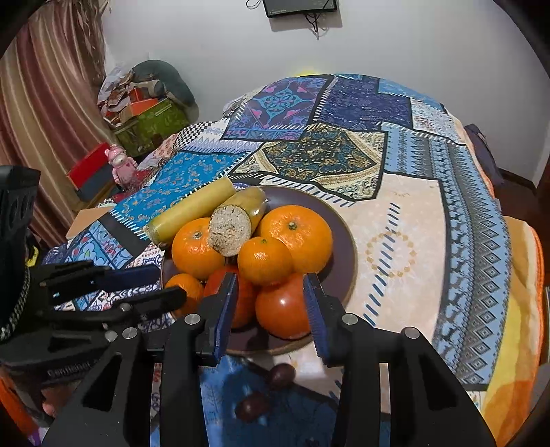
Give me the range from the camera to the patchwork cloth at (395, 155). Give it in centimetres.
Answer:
29.0
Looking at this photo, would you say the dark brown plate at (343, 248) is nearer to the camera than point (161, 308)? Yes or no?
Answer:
No.
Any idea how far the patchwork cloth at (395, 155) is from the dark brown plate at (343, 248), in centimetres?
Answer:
21.7
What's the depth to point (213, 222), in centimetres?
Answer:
14.5
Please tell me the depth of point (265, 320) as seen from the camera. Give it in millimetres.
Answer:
135
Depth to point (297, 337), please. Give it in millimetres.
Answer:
136
